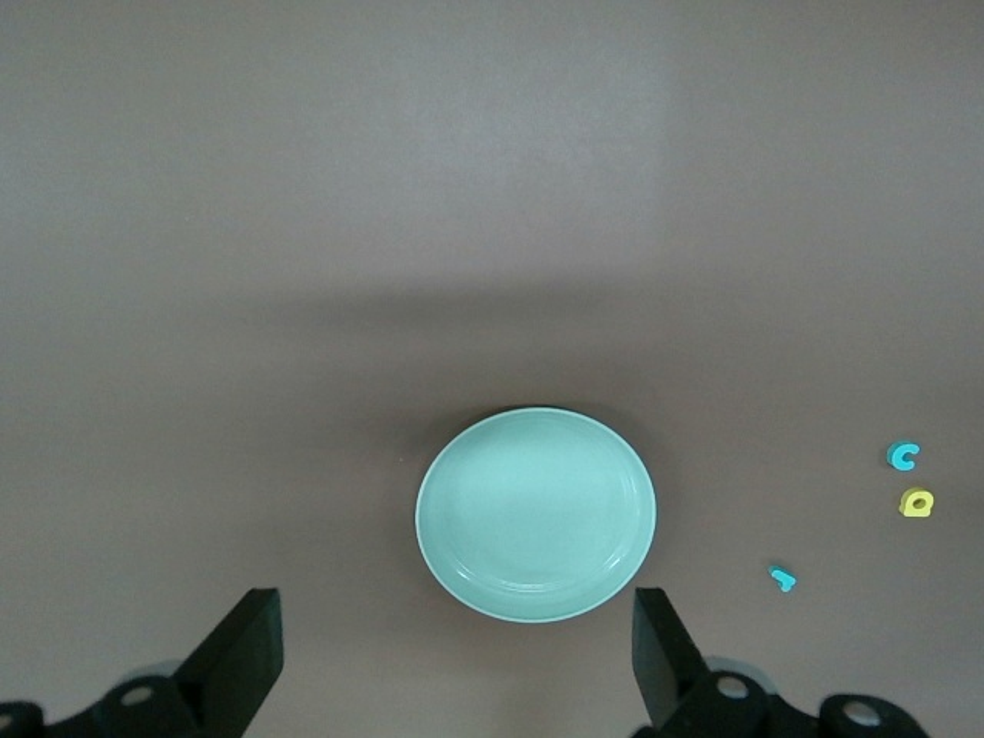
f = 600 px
Prompt: Which way is the green plate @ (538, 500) from the fingertips, left or right, and how far? A rough figure will do.
Response: 5cm to the right

